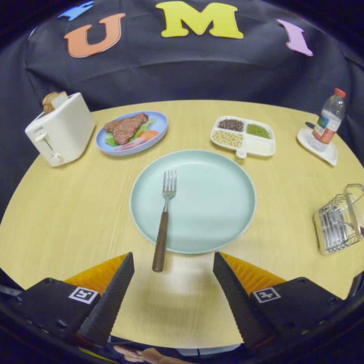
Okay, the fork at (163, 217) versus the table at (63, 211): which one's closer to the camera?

The fork

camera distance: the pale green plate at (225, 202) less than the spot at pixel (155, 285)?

No

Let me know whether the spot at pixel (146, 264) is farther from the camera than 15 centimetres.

Yes

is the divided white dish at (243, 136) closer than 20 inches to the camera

Yes

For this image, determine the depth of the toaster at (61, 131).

28.5 centimetres

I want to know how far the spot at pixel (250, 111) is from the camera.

50.3 centimetres

